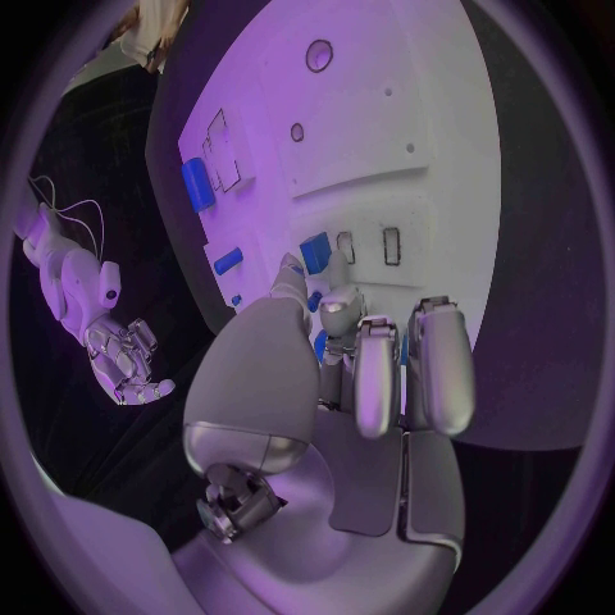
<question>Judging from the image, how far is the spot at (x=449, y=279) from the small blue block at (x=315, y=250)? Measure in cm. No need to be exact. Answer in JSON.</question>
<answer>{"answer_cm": 10}</answer>
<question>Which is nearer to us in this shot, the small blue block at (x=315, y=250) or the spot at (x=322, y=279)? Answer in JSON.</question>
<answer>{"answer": "small blue block at (x=315, y=250)"}</answer>
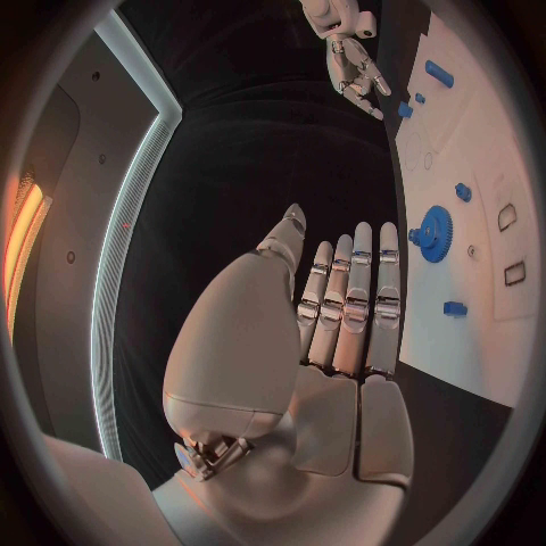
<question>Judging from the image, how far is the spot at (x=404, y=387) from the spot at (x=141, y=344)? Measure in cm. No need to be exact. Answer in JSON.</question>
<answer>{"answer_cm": 119}</answer>
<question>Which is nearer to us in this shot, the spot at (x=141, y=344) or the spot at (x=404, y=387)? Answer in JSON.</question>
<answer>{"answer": "spot at (x=404, y=387)"}</answer>
